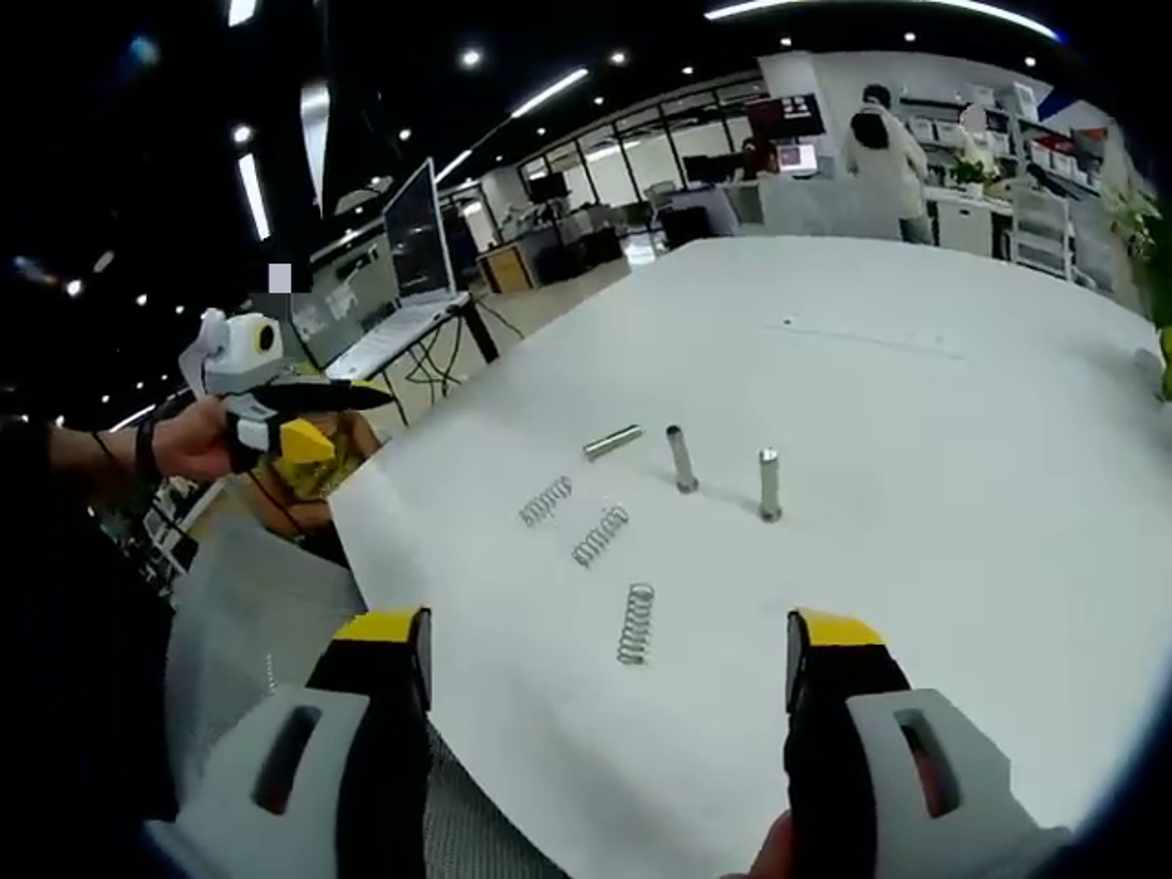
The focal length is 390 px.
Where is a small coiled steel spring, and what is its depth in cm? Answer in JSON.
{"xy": [599, 535], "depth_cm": 29.8}
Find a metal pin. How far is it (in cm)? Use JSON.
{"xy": [685, 480], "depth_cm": 30.0}
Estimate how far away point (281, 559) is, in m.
0.29
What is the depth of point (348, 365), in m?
0.58
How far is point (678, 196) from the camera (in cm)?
408.8
